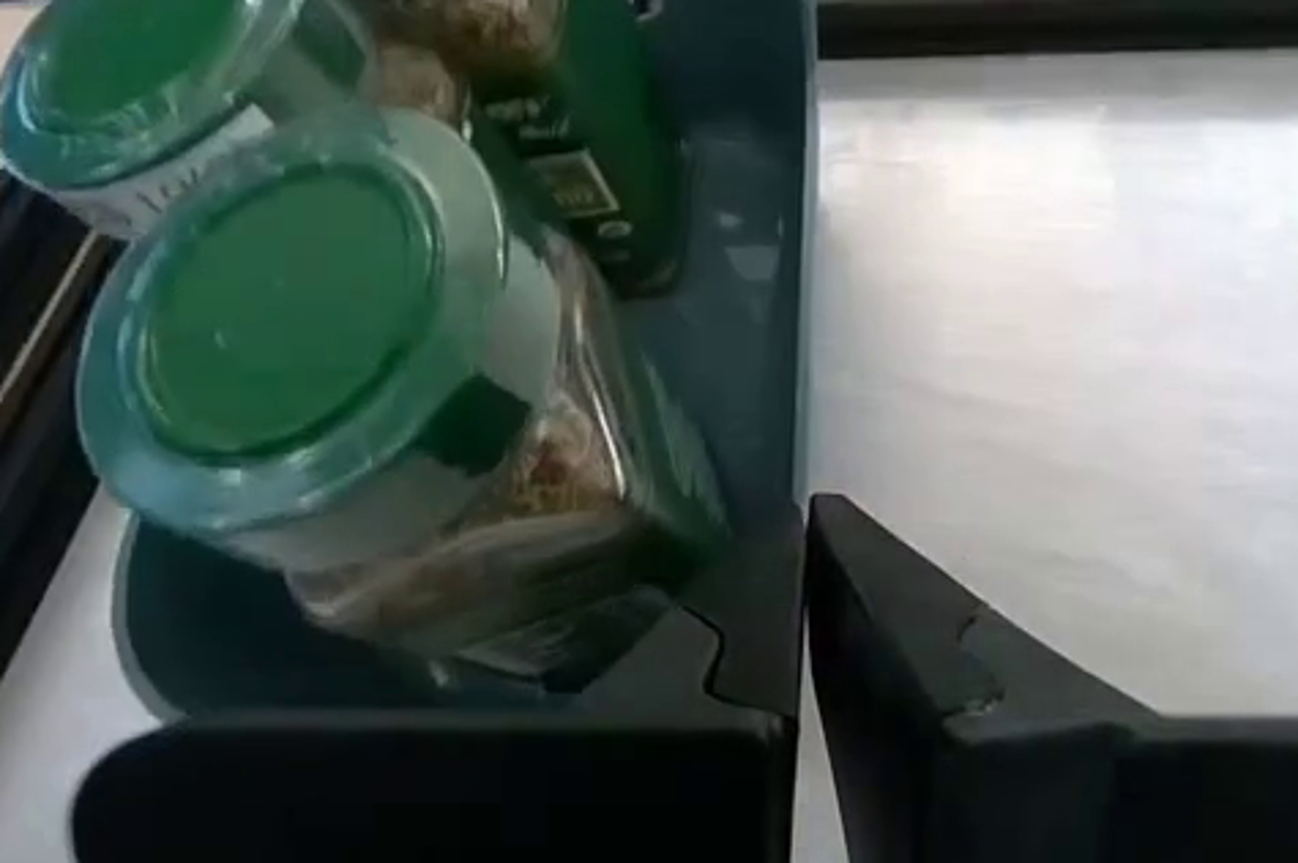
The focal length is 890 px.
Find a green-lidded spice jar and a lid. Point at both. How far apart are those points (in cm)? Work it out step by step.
Green-lidded spice jar: at (378, 413), depth ≈ 7.8 cm
Lid: at (323, 334), depth ≈ 8.1 cm
Difference in the image plane ≈ 1.0 cm
Depth difference = 8.1 − 7.8 = 0.3 cm
Total distance = √(difference in the image plane² + depth difference²) = √(1.0² + 0.3²) = 1.0 cm
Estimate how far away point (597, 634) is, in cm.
12.2
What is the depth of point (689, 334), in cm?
19.4
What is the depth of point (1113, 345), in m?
0.174
